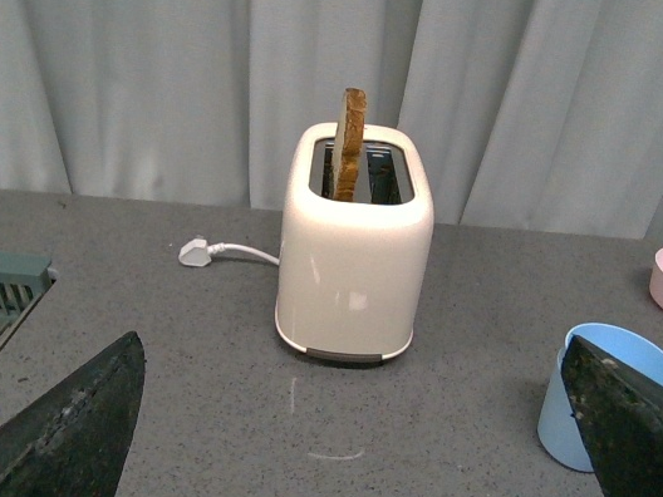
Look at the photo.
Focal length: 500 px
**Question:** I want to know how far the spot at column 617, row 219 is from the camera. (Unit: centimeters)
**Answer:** The camera is 72.0 centimeters from the spot at column 617, row 219.

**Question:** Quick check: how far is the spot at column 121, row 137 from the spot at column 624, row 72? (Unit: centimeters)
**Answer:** Close to 65.2 centimeters.

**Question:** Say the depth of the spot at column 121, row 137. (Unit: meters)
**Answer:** About 0.696 meters from the camera.

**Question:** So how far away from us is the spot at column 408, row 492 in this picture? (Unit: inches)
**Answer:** Maybe 14.9 inches.

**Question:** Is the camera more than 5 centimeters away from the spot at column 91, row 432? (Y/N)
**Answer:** Y

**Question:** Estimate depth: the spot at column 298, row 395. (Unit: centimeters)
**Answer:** About 44.3 centimeters.

